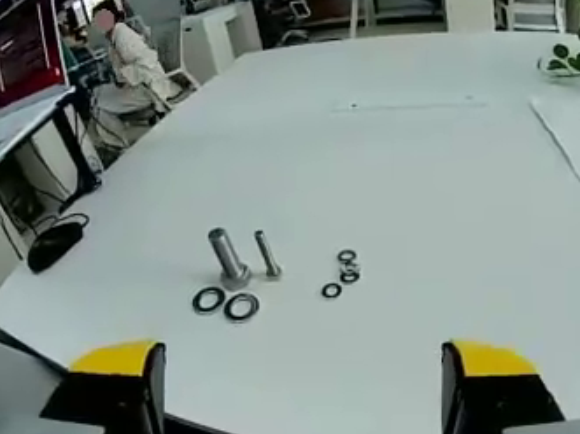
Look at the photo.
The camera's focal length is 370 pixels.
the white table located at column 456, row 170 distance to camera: 44.9cm
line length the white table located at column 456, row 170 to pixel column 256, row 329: 31.9cm
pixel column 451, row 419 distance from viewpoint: 8.6cm
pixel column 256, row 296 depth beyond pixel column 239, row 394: 8.3cm
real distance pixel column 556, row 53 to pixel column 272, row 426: 81.1cm
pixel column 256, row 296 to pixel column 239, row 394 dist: 10.8cm
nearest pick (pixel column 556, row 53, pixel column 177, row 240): Pixel column 177, row 240
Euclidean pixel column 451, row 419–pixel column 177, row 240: 42.8cm
